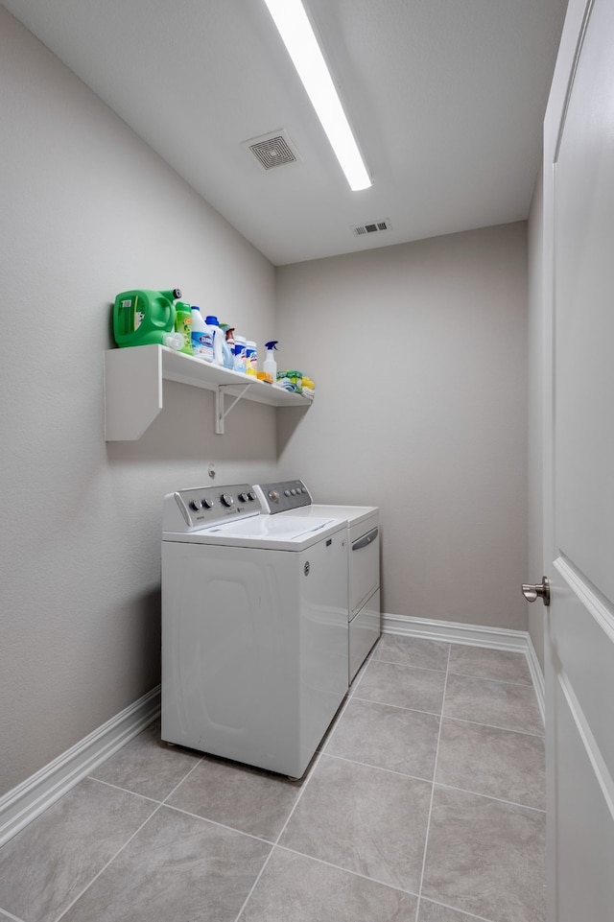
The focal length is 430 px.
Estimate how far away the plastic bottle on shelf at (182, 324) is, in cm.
179.3
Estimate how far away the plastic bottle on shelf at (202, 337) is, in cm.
187.3
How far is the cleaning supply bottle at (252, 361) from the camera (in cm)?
224.4
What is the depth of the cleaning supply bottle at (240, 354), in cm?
218.8
